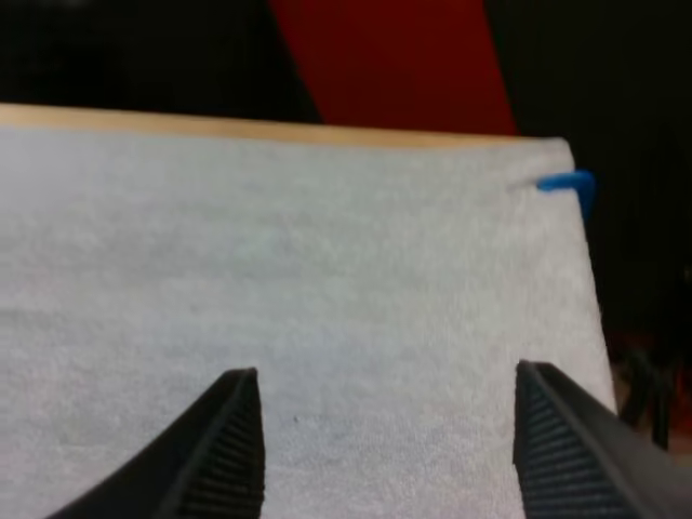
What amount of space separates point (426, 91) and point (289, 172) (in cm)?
41.0

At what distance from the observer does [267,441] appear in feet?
1.479

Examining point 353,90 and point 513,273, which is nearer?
point 513,273

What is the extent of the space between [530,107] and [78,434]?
30.53 inches

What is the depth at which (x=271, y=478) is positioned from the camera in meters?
0.432

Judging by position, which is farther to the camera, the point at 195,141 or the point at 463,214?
the point at 195,141

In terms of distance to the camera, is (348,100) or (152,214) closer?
(152,214)

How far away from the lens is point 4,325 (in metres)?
0.519

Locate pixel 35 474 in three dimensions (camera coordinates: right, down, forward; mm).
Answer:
(-208, 134, 433)

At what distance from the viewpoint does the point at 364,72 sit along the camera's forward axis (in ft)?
3.178

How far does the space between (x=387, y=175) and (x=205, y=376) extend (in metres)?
0.276

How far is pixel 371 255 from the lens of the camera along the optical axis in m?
0.575

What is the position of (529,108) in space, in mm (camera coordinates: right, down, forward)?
(259, -238, 979)

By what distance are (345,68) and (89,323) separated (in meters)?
0.588

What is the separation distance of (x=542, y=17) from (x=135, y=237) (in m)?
0.621

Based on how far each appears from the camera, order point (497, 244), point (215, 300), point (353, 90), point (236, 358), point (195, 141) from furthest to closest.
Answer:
point (353, 90)
point (195, 141)
point (497, 244)
point (215, 300)
point (236, 358)

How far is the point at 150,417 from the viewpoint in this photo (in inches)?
18.25

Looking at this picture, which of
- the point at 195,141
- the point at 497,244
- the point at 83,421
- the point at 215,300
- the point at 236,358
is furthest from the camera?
the point at 195,141

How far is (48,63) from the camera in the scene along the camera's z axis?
2.417 ft

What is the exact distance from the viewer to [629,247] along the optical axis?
111.9cm

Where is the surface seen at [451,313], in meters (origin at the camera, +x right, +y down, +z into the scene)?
(0.079, 0.035, 0.530)

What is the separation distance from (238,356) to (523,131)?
2.211 feet

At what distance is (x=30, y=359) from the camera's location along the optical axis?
49.7cm
